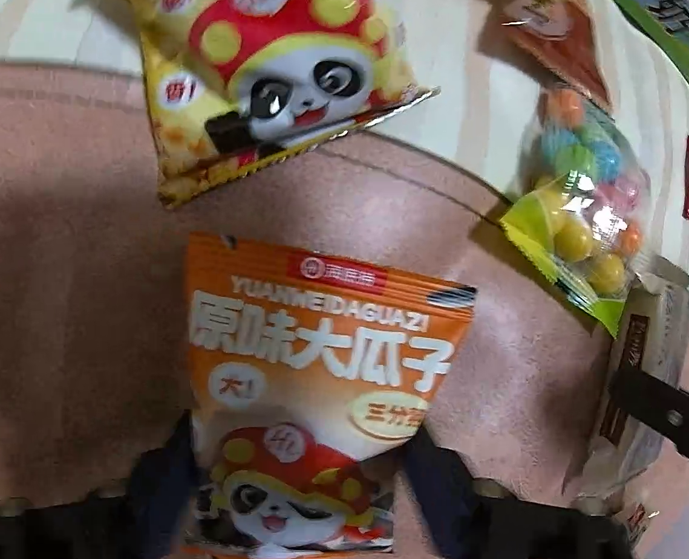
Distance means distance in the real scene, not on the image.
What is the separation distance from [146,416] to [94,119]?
0.112 metres

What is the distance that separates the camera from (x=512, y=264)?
0.161 m

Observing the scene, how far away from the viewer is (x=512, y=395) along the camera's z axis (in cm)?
16.5

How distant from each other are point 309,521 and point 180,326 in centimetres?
7.7

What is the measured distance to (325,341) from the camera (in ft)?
0.272

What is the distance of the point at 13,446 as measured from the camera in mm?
96

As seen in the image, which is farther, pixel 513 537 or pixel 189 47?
pixel 189 47

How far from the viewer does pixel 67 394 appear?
10.5 centimetres

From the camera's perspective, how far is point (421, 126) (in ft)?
0.465

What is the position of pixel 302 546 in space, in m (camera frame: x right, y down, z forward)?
(-0.009, 0.071, 0.081)

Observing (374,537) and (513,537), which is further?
(374,537)

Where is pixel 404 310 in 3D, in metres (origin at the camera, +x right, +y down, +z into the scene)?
(0.014, 0.007, 0.085)

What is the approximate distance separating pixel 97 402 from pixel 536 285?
0.196 m

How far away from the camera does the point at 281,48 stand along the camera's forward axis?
0.291 ft

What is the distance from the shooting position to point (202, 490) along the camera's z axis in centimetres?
8.3

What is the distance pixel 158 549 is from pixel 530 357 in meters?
0.174

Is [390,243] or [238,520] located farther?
[390,243]

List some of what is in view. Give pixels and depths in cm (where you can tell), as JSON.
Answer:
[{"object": "yellow panda snack bag", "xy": [277, 45], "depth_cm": 8.8}, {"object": "orange sunflower-seed packet", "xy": [320, 365], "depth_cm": 8.4}, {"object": "cookie packet", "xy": [648, 365]}]
